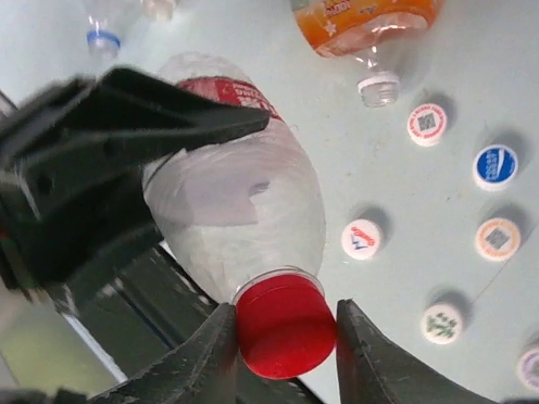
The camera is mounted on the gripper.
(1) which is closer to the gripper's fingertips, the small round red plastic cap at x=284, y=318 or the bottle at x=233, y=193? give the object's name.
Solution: small round red plastic cap
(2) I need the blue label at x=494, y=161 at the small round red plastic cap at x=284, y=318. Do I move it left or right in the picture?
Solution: left
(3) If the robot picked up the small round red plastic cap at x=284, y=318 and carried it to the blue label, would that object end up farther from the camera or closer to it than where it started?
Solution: farther
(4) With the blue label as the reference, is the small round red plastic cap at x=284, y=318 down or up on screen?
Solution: down
